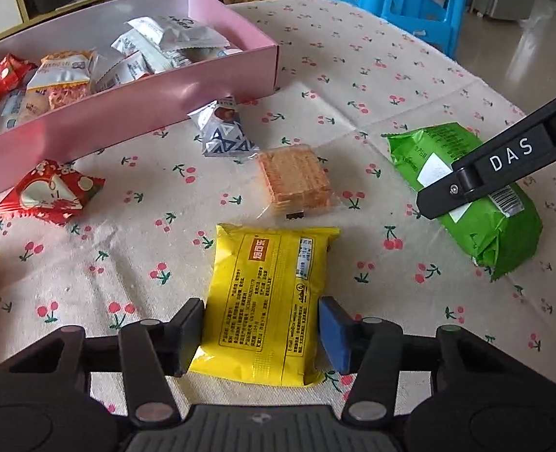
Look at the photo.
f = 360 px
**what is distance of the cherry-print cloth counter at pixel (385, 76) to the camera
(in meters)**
0.319 m

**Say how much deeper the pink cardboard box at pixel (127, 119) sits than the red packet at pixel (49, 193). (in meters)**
0.063 m

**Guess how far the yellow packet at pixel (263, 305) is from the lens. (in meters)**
0.150 m

